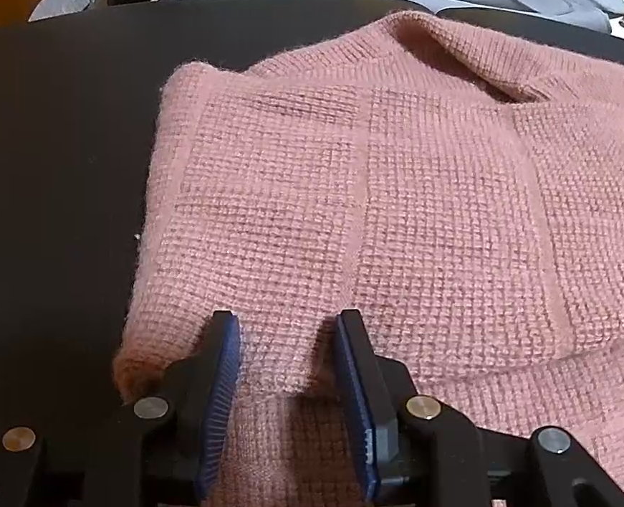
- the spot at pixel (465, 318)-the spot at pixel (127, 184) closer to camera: spot at pixel (465, 318)
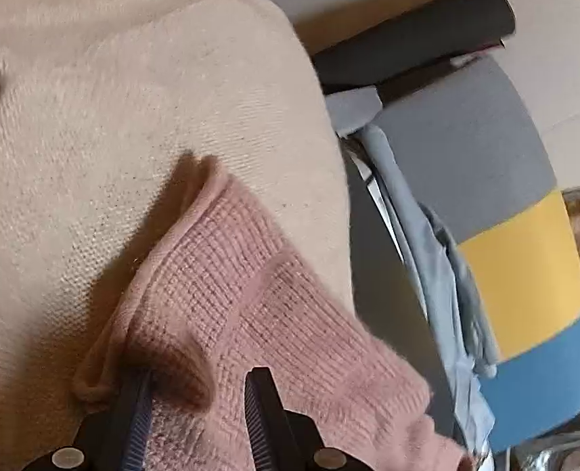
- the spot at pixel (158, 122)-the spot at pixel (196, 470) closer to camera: spot at pixel (196, 470)
